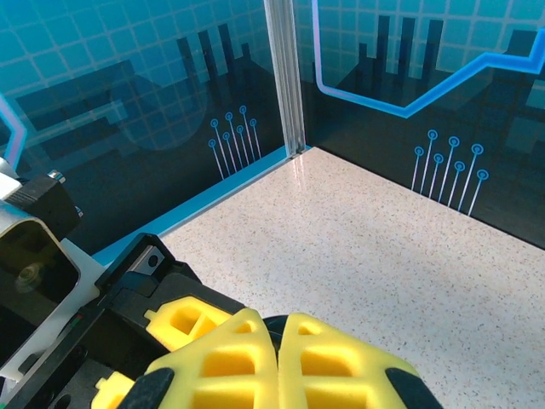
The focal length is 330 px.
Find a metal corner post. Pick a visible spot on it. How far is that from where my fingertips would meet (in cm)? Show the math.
Where the fingertips would meet: pixel (278, 331), depth ≈ 9.3 cm
Metal corner post: pixel (283, 16), depth ≈ 65.8 cm
Forward = object depth - fingertip depth = 65.8 - 9.3 = 56.5 cm
Right of the fingertips ≈ 1.7 cm
Down from the fingertips ≈ -41.5 cm
Distance = √(forward² + right² + down²) = √(56.5² + 1.7² + (-41.5)²) = 70.1 cm
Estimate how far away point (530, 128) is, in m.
0.44
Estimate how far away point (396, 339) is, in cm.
43.0
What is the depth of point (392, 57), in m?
0.54
